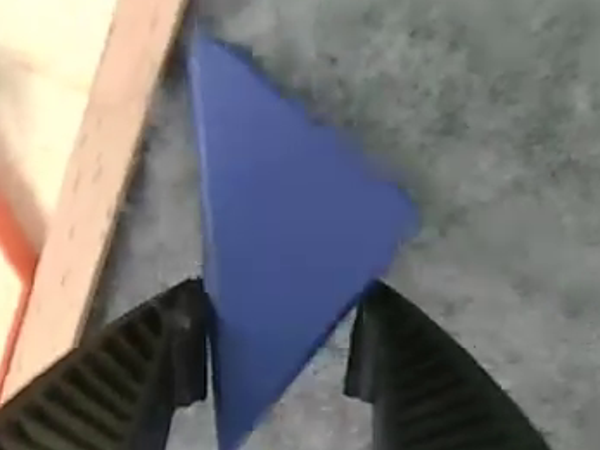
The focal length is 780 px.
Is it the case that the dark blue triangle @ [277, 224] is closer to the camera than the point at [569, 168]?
Yes

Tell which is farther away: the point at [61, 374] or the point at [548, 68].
The point at [548, 68]

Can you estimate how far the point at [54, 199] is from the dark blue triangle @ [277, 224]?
4.2 centimetres

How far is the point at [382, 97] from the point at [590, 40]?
3.4 centimetres

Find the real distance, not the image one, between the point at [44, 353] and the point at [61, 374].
3.5 centimetres

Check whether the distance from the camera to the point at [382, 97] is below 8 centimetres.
No

